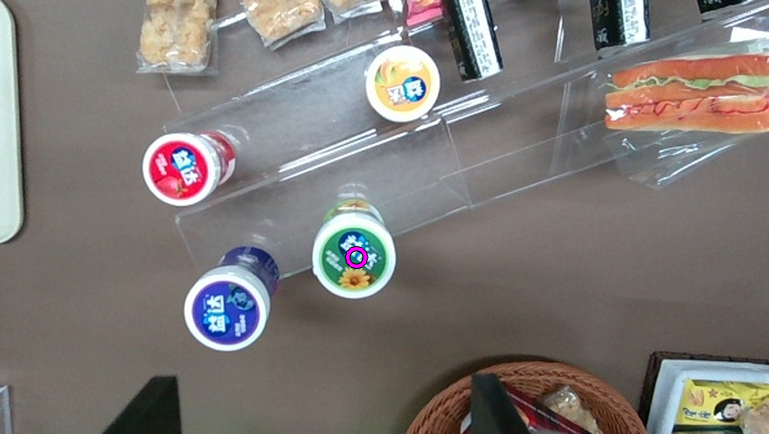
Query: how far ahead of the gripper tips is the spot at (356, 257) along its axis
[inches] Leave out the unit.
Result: 6.7
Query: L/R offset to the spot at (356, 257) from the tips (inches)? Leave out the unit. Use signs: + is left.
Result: -0.2
